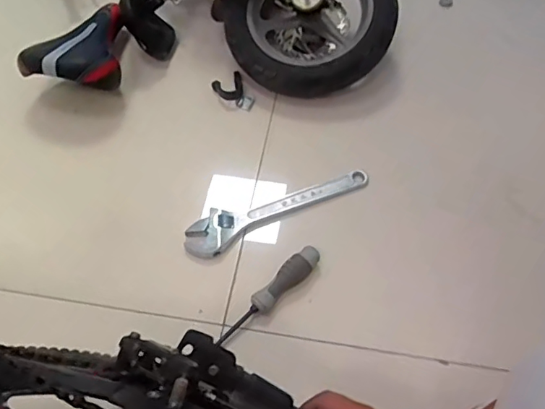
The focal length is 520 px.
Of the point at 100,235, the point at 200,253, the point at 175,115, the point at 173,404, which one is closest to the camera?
the point at 173,404

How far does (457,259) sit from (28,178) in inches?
27.24

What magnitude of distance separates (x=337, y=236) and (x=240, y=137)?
269 mm

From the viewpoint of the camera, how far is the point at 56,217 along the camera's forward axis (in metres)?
0.816

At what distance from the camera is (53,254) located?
2.552 feet

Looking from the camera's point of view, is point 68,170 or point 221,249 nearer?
point 221,249

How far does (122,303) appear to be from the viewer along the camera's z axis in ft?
2.365

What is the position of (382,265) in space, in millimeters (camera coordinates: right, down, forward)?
(163, 91, 779)

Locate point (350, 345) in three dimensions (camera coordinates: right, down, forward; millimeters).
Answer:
(101, 183, 678)

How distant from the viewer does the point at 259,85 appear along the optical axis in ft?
3.089

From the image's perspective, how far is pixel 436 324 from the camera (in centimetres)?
73.5

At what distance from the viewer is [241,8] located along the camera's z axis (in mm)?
953

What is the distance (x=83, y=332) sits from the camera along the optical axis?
69.6 centimetres

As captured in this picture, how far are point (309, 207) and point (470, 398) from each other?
1.111 feet

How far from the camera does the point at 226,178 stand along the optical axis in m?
0.806

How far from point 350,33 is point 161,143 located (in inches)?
16.79

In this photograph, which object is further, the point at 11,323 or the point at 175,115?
the point at 175,115

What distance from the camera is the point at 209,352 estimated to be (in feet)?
1.620

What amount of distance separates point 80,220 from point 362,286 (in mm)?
448

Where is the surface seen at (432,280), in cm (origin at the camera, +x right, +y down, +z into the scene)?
(23.9, 11.3, 78.0)

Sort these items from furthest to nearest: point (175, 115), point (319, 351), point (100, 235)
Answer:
1. point (175, 115)
2. point (100, 235)
3. point (319, 351)

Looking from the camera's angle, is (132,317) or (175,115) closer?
(132,317)

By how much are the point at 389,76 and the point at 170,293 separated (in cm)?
60.3
